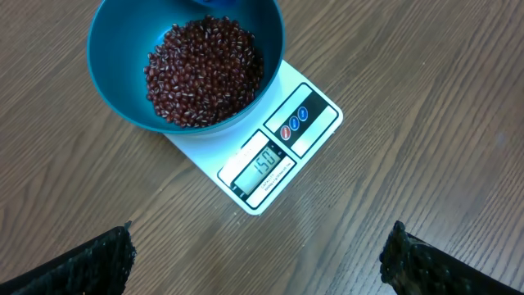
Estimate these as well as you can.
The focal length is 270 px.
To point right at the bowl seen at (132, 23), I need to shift 128 mm left and 68 mm up.
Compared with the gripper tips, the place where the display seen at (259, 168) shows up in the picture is higher.
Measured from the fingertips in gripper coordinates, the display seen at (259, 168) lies 4 mm left, 71 mm down and 173 mm forward.
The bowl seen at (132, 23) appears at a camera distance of 259 mm.
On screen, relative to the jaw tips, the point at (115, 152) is higher.
